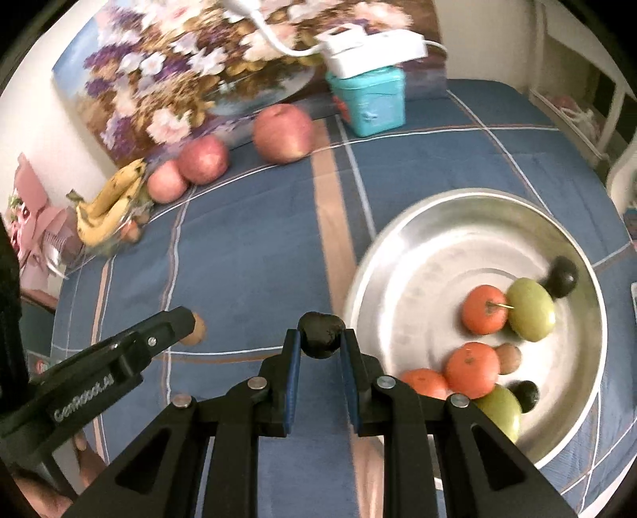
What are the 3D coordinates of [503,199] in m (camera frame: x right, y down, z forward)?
(0.154, -0.061, 0.152)

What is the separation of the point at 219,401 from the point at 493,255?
0.213 meters

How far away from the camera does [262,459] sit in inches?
6.01

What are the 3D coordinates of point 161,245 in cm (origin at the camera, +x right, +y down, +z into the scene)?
(-21.4, -3.8, 28.5)

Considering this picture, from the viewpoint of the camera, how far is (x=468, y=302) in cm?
14.3

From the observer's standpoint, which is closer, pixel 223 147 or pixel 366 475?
pixel 366 475

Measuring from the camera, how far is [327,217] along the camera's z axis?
0.715 feet

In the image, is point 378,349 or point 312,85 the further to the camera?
point 312,85

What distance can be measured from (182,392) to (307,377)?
134 mm

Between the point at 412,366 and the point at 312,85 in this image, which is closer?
the point at 412,366

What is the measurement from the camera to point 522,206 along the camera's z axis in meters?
0.145

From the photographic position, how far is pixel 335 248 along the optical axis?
0.205 m

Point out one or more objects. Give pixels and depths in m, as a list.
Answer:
- small brown fruit [509, 358]: 0.117 m
- small dark fruit [321, 334]: 0.110 m
- metal bowl [418, 247]: 0.179 m

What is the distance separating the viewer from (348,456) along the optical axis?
0.140 m

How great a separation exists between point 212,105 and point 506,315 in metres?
0.410

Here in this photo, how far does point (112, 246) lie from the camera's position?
0.307m

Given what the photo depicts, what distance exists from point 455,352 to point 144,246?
397 millimetres

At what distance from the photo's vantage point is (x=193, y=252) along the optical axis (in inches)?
10.12
